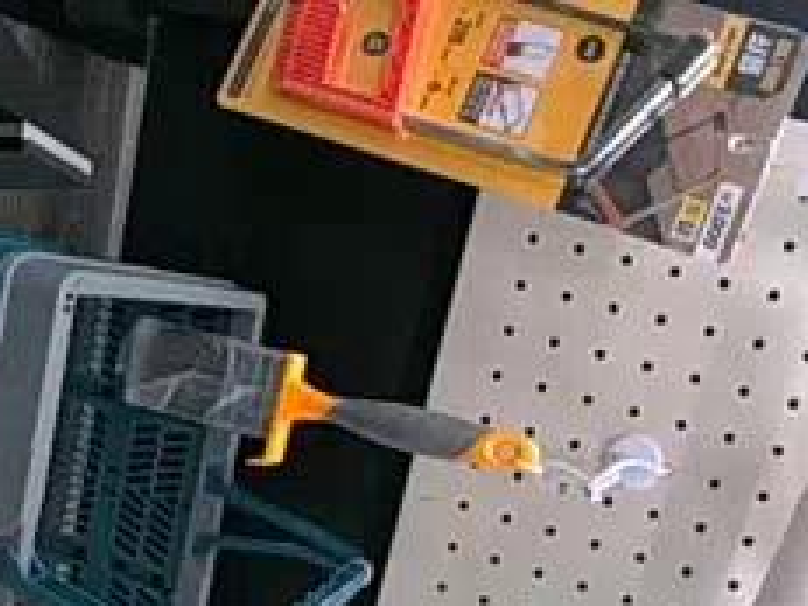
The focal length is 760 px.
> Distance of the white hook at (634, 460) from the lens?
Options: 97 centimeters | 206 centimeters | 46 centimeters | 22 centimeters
46 centimeters
